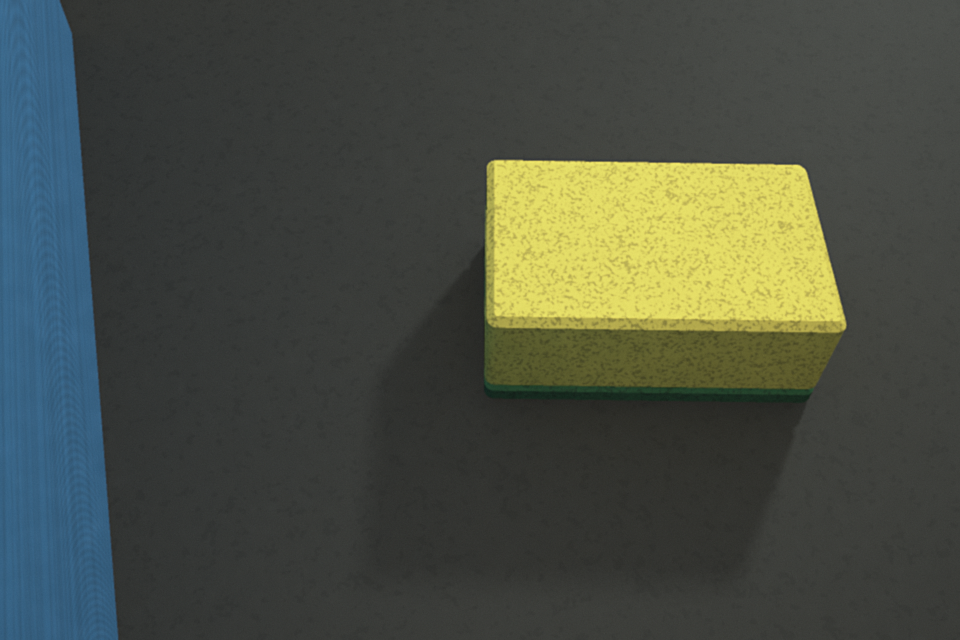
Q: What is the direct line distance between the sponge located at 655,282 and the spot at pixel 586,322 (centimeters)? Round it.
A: About 2 cm, straight-line.
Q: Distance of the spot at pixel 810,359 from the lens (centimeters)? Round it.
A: 26 cm, roughly.
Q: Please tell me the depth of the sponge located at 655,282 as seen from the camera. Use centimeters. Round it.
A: Close to 25 cm.
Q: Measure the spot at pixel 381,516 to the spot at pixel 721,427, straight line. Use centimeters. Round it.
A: Straight line: 9 cm.
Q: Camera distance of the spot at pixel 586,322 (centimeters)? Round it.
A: Maybe 25 cm.
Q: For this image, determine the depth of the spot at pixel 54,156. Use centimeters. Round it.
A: Around 28 cm.
